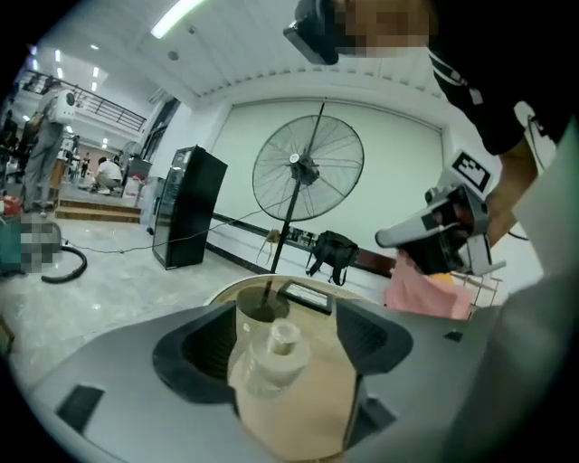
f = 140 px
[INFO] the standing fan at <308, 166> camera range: 0.852 meters.
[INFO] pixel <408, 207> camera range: 1.255 meters.
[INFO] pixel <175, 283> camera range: 0.831 meters.
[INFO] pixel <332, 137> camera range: 0.771 meters.
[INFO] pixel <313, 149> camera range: 0.845 meters.
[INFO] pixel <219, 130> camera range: 2.021 meters.
